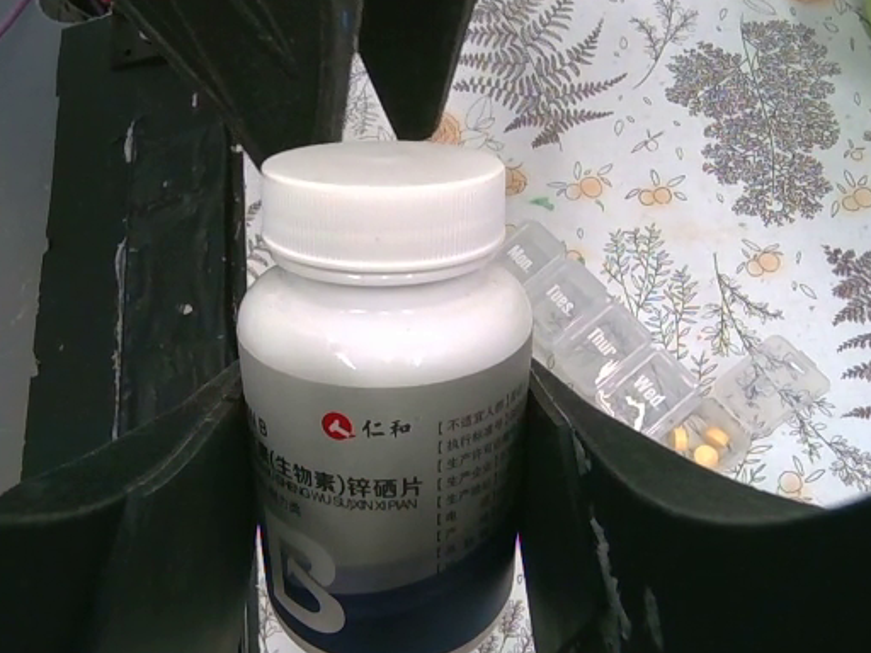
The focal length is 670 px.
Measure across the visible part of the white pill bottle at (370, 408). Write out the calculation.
Physical span ≈ 4.4 cm
Opposite edges: (249, 408), (523, 408)
Apparent span = 523 - 249 = 274 px
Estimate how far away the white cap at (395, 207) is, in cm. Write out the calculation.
Physical span ≈ 3.6 cm
Opposite edges: (262, 207), (504, 207)
Apparent span = 504 - 262 = 242 px
Depth = focal length · physical span / apparent span = 670 · 3.6 / 242 = 10.0 cm
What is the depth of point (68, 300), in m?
0.395
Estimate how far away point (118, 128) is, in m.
0.442
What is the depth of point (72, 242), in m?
0.411
